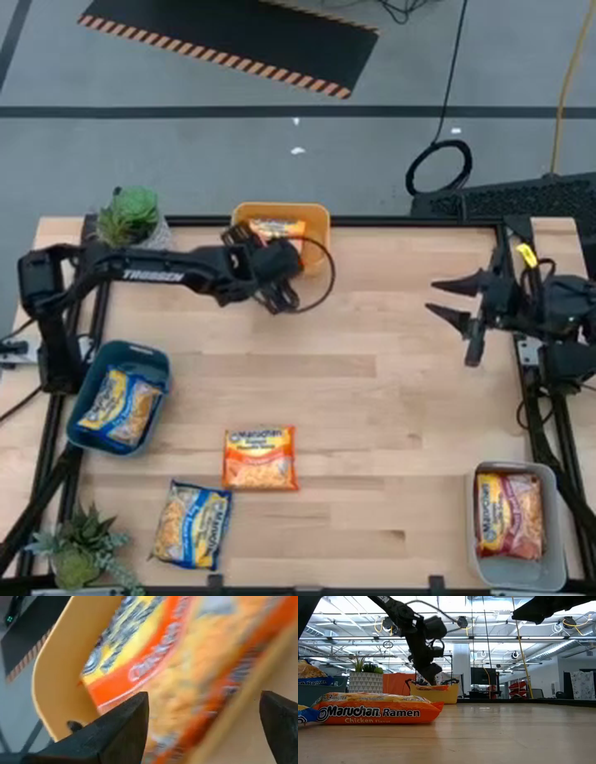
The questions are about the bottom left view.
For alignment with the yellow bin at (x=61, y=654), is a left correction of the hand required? yes
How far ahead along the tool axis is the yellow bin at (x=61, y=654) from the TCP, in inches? Approx. 3.0 in.
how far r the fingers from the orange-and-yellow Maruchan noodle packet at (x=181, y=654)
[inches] Something like 1.4 in.
